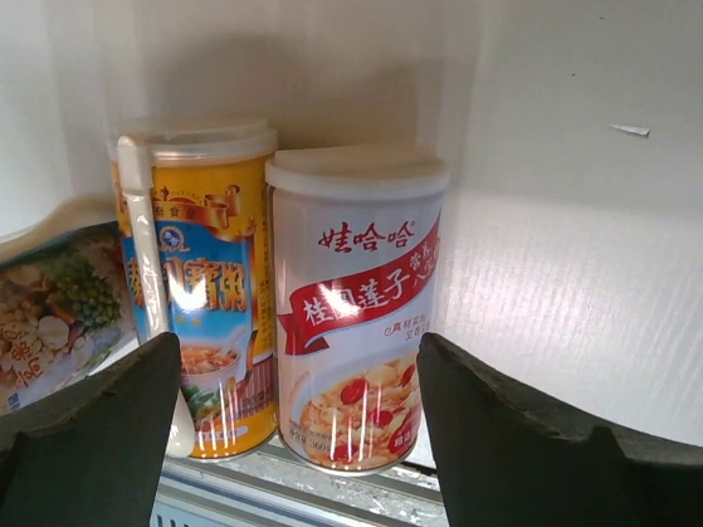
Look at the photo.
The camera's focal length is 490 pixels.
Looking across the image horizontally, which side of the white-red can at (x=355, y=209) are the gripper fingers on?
left
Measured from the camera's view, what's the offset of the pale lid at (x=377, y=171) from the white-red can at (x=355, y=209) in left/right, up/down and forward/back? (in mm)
right 8 millimeters, up 13 millimeters, forward 4 millimeters
